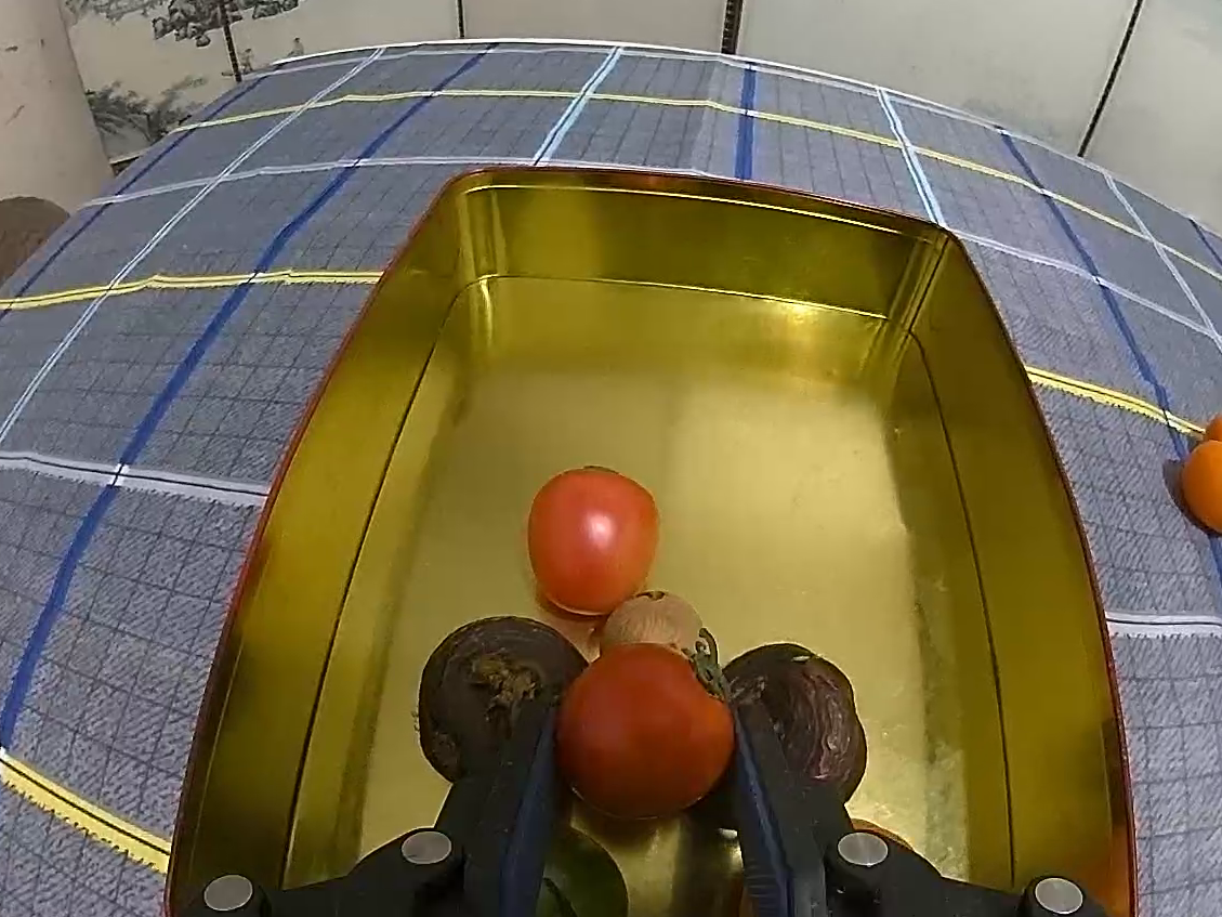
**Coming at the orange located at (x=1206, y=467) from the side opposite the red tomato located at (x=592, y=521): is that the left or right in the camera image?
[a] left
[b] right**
b

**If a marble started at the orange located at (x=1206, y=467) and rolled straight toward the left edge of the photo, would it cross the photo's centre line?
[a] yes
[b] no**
a

